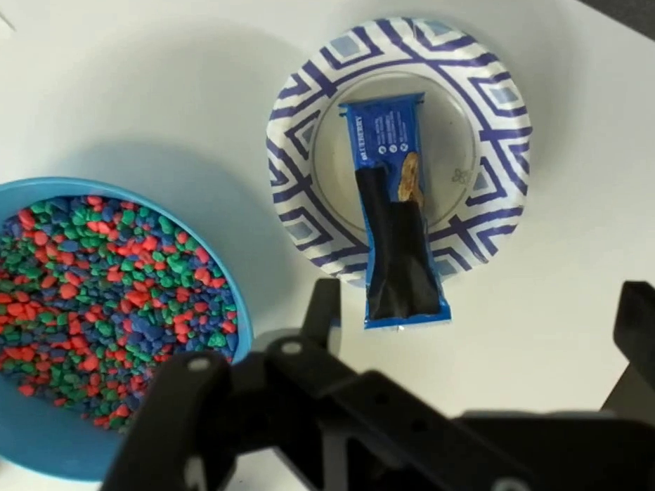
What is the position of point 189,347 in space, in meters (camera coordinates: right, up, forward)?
(-0.079, -0.059, 0.308)

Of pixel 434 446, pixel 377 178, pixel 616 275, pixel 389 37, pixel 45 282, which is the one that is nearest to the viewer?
pixel 434 446

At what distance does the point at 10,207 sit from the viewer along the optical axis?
282 mm

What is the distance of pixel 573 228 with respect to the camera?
319mm

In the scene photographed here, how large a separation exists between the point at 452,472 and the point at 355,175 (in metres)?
0.23

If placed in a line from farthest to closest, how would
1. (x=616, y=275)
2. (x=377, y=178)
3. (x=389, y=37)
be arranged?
(x=616, y=275)
(x=377, y=178)
(x=389, y=37)

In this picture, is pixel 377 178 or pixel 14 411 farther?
pixel 14 411

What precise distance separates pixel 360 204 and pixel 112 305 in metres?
0.15

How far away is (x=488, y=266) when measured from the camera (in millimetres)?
329

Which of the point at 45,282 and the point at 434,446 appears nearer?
the point at 434,446

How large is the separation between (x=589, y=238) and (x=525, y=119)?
0.10m

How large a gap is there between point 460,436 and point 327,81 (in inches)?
9.17

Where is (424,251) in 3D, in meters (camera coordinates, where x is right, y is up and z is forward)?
(0.053, -0.003, 0.277)

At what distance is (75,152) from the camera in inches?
12.54

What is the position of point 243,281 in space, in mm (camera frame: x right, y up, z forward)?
(-53, -23, 339)

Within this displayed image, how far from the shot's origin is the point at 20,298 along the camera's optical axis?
12.14 inches

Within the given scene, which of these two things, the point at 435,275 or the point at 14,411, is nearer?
the point at 435,275

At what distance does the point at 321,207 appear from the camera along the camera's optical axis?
31.2 centimetres

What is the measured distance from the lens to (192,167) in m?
0.32

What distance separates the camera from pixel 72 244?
0.29 meters

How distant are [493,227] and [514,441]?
218 mm

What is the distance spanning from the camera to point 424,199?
12.35 inches

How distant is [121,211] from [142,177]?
0.04 metres
